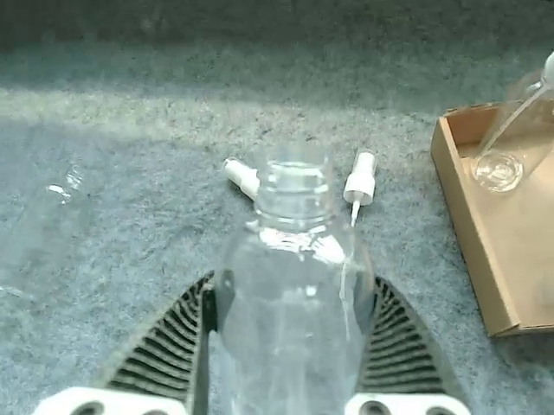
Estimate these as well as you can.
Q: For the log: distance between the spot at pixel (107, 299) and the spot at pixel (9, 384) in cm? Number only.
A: 9
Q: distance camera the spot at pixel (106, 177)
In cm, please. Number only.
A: 35
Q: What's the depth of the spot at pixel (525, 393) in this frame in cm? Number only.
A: 24
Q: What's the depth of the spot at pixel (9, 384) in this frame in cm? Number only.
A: 28
